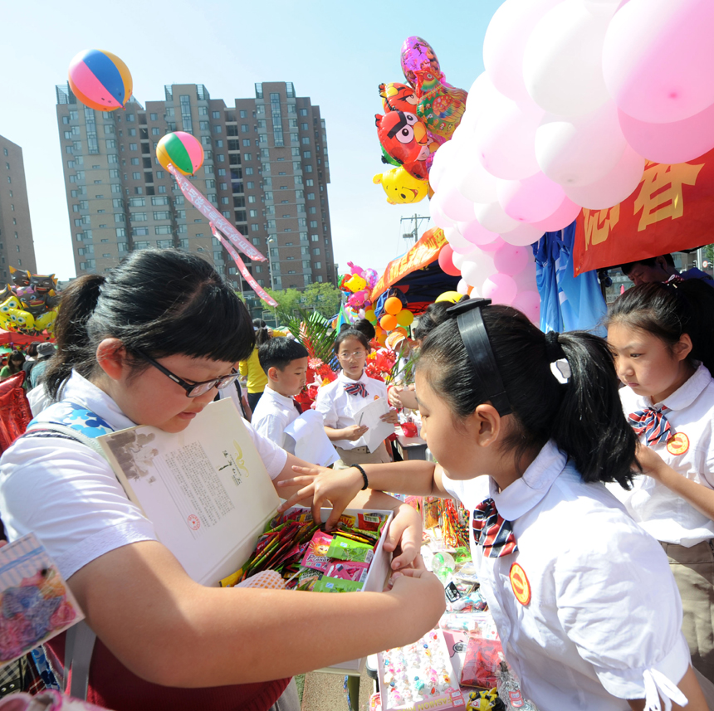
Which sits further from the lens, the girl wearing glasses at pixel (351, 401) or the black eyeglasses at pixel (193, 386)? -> The girl wearing glasses.
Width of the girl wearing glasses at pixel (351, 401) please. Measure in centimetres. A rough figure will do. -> 33 centimeters.
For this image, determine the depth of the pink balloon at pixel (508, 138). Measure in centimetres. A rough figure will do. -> 122 centimeters.
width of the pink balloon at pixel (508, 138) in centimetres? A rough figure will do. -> 19 centimeters.
